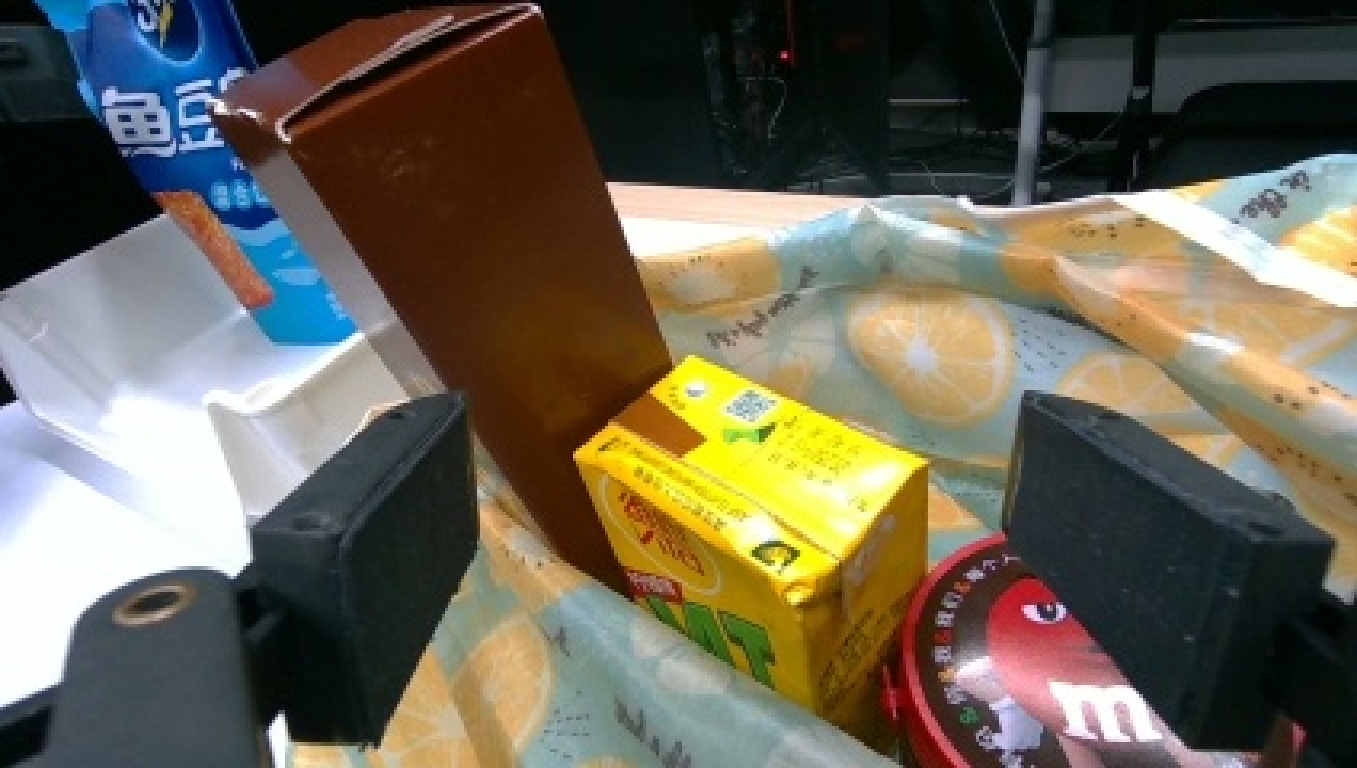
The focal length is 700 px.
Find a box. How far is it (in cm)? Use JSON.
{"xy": [760, 504], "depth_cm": 12.8}
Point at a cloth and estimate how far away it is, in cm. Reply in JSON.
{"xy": [1147, 302], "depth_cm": 18.4}
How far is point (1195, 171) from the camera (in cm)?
83.6
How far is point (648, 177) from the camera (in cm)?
176.1
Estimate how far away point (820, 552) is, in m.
0.119
